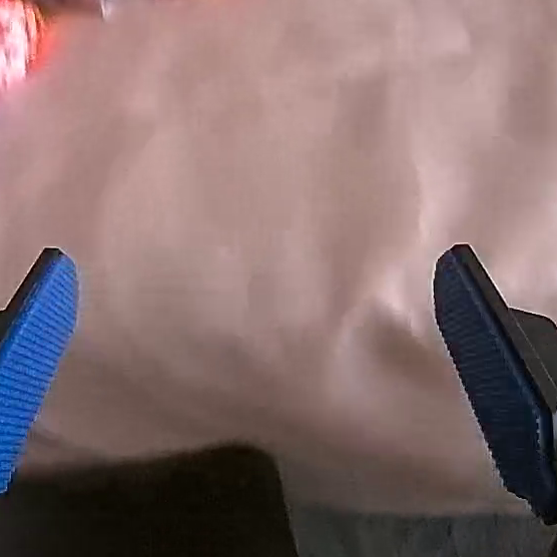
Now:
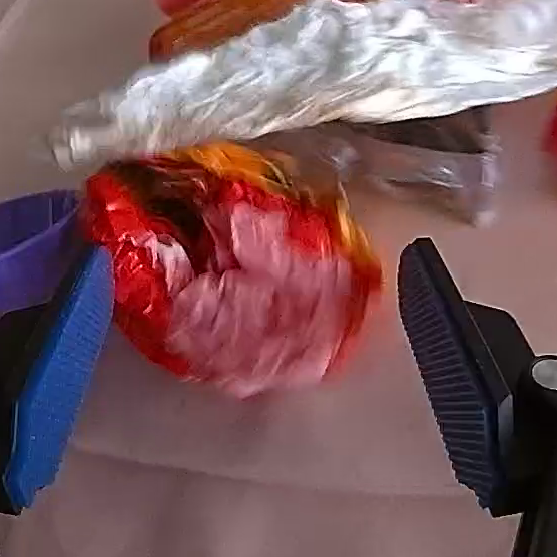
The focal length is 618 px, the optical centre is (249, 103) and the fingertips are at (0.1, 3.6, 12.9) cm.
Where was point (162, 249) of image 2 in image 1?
out of view
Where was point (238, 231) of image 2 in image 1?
out of view
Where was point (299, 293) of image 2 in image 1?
[0, 20]
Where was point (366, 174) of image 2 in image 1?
out of view
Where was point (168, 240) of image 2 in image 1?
out of view
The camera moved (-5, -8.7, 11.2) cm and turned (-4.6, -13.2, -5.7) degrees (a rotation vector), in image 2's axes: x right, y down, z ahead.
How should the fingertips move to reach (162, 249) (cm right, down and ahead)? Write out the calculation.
In image 1: out of view, so can't triangulate
Depth by eye ≈ 11.7 cm
Right of the camera = (x − centre x) × depth / focal length = (162 − 249) × 11.7 / 618 = -1.6 cm
Down from the camera = (y − centre y) × depth / focal length = (249 − 103) × 11.7 / 618 = 2.8 cm
From the fingertips = (right, down, depth) − fingertips = (-1.6, 2.8, 11.7) − (0.1, 3.6, 12.9) = (-1.7, -0.8, -1.2) cm
Between the fingers? maybe
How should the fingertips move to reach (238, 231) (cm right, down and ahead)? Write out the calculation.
In image 1: out of view, so can't triangulate
Depth by eye ≈ 11.7 cm
Right of the camera = (x − centre x) × depth / focal length = (238 − 249) × 11.7 / 618 = -0.2 cm
Down from the camera = (y − centre y) × depth / focal length = (231 − 103) × 11.7 / 618 = 2.4 cm
From the fingertips = (right, down, depth) − fingertips = (-0.2, 2.4, 11.7) − (0.1, 3.6, 12.9) = (-0.3, -1.2, -1.2) cm
Between the fingers? maybe
